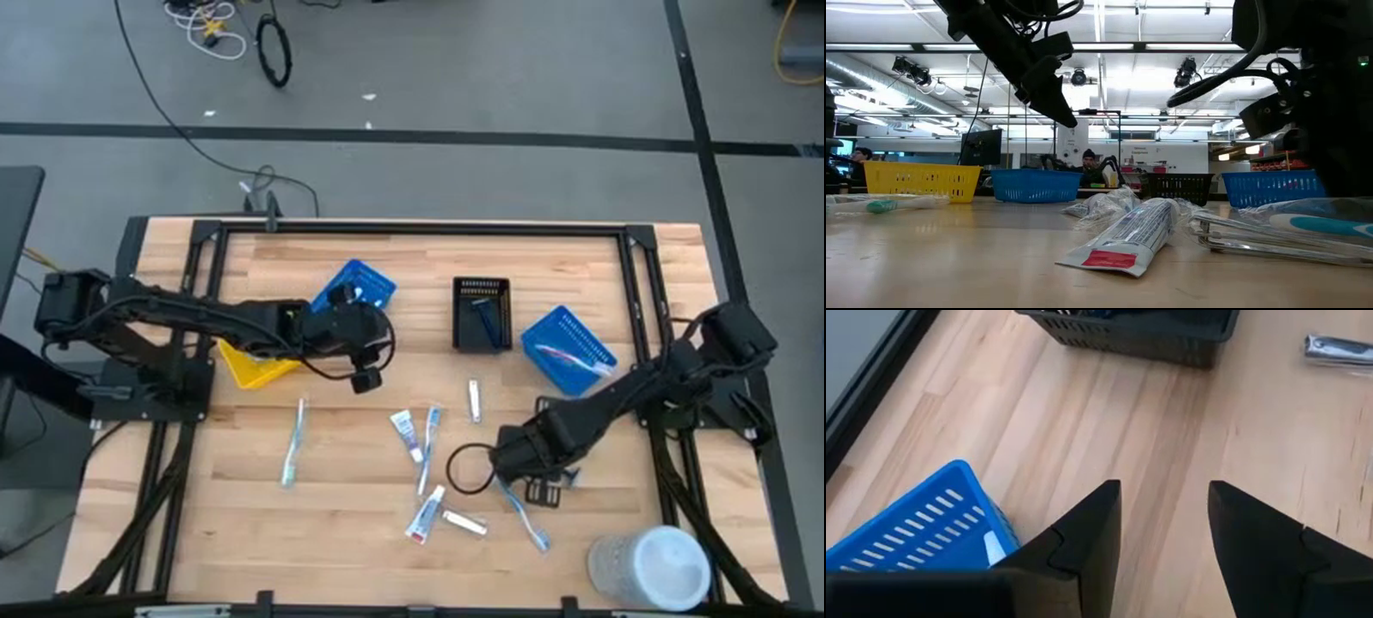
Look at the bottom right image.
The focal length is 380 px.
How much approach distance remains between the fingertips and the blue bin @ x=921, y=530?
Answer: about 0.097 metres
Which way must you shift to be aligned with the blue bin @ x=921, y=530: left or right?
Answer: left
